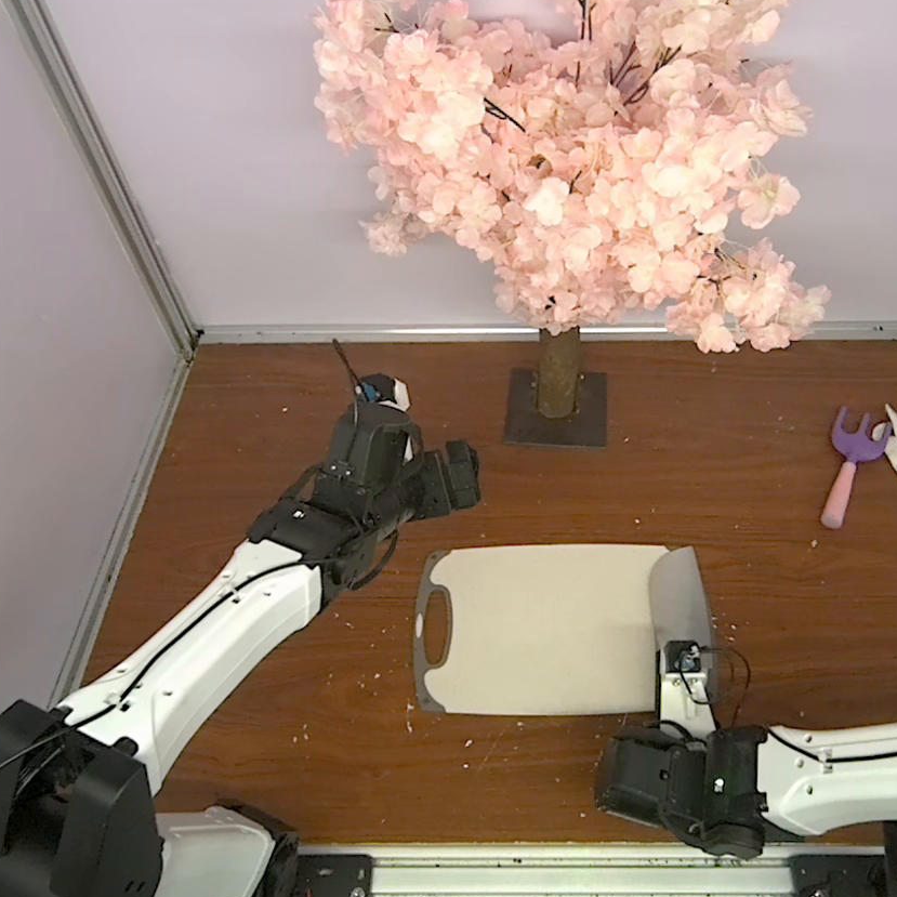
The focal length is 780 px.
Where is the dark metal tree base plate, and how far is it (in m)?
(525, 421), 1.125 m
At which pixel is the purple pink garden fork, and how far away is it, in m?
(860, 445), 1.075 m
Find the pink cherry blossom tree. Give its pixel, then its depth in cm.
(611, 150), 65.9 cm
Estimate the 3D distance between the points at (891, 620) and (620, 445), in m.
0.398
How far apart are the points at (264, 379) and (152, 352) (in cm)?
18.7
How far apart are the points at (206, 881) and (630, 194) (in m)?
0.624
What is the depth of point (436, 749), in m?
0.845
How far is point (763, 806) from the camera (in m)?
0.558
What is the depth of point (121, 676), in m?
0.466
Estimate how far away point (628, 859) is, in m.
0.783
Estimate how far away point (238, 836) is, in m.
0.614
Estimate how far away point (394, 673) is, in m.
0.892
